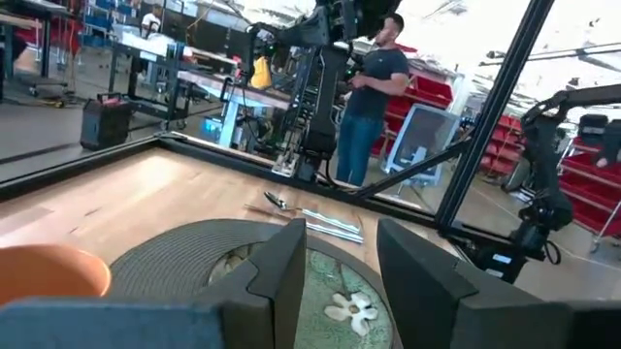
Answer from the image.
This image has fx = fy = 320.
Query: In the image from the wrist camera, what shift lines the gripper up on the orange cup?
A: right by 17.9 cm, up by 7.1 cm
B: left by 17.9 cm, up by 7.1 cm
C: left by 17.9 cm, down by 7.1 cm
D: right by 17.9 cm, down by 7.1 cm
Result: C: left by 17.9 cm, down by 7.1 cm
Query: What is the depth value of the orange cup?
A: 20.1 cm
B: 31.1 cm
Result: A: 20.1 cm
